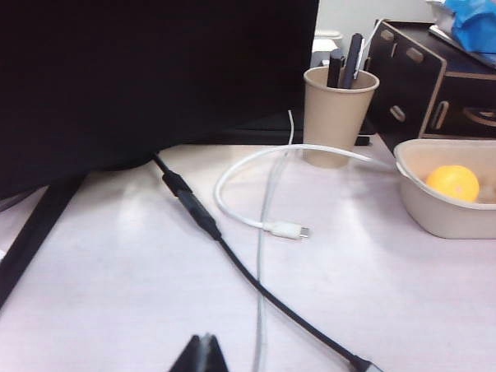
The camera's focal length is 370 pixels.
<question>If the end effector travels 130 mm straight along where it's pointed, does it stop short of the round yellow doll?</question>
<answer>Yes</answer>
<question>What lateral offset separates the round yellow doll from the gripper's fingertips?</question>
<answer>194 mm right</answer>
